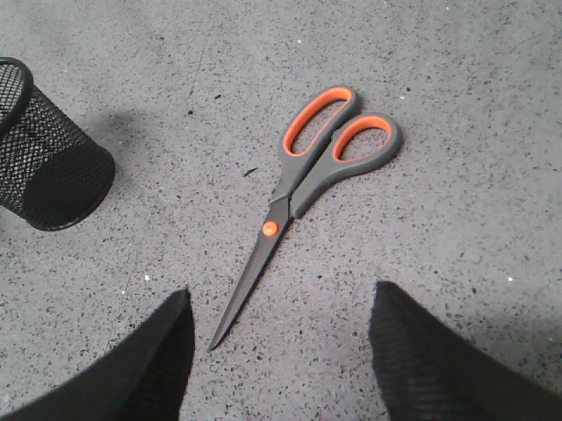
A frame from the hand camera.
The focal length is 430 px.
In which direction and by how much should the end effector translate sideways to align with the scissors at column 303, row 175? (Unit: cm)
1.5 cm right
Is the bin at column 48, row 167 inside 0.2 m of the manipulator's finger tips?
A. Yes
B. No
B.
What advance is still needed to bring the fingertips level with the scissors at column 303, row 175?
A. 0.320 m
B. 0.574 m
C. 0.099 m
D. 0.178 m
D.
